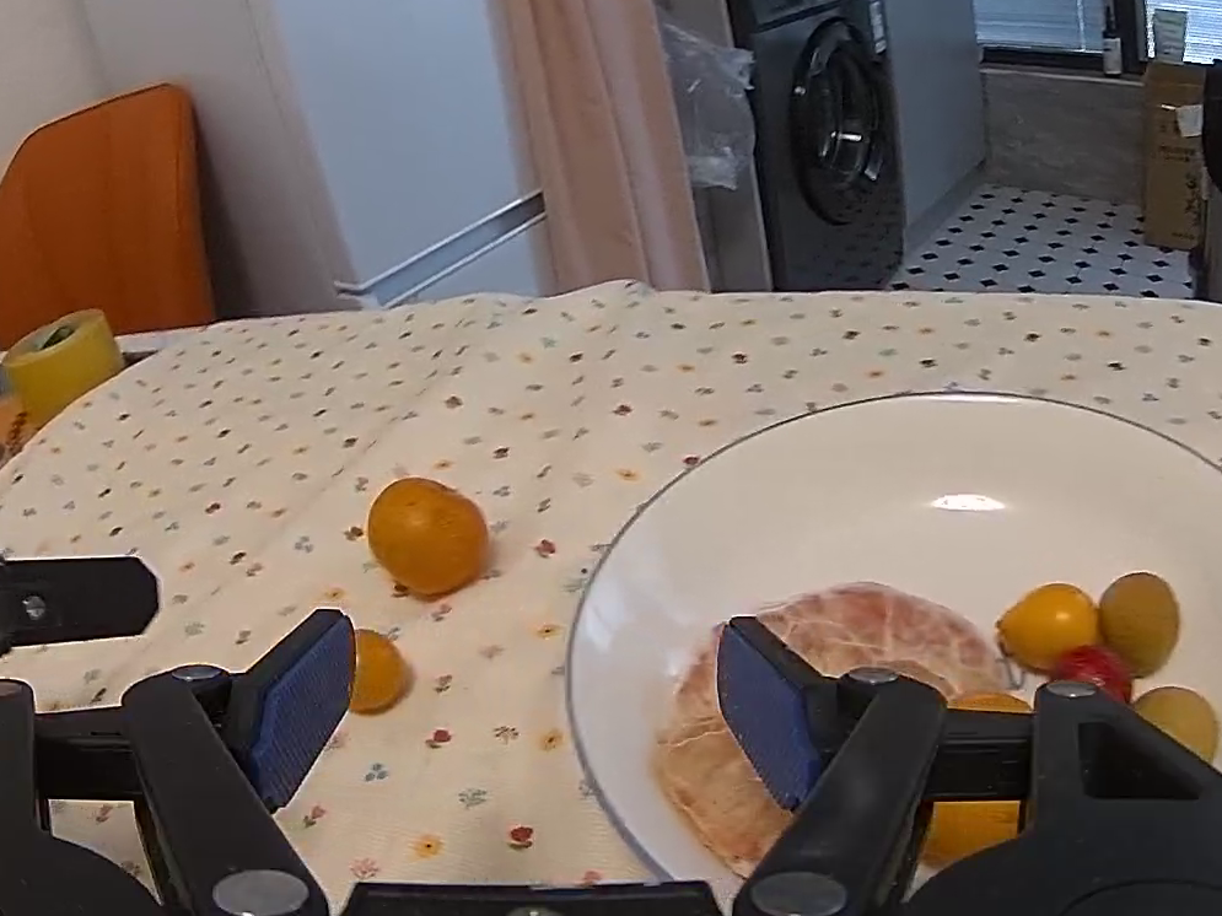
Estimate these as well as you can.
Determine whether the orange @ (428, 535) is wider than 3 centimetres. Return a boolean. True
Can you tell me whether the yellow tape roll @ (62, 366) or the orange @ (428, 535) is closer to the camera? The orange.
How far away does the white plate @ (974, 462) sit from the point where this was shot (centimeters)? 27.7 centimetres.
